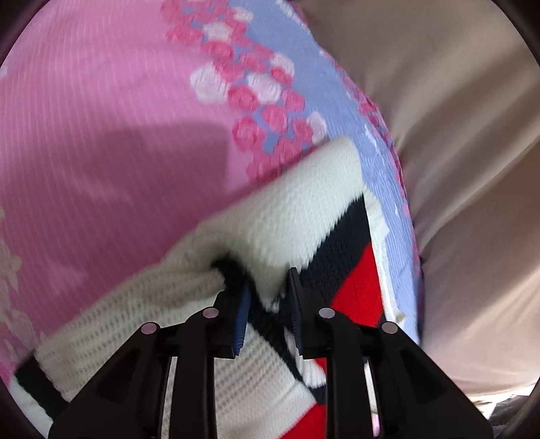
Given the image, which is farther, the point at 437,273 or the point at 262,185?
the point at 437,273

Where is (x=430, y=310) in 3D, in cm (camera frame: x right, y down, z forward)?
(45.8, 25.7, 41.5)

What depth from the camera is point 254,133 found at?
0.156m

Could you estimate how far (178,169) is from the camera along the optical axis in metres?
0.118

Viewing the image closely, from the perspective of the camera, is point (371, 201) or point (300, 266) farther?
point (371, 201)

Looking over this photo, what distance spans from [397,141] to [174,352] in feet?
1.639

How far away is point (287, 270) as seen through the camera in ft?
0.403

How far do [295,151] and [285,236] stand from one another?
0.093m

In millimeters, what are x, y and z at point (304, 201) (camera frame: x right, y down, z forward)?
(25, -13, 143)

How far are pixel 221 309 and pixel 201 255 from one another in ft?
0.125

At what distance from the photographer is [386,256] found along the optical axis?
0.911 ft

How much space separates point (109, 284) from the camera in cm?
8.6

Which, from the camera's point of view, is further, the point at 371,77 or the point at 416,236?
the point at 416,236

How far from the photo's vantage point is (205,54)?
13.2 cm

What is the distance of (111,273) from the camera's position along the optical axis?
0.290ft

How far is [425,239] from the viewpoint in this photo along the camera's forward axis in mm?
409

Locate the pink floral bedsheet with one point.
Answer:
(101, 118)

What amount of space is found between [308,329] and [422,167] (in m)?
0.441
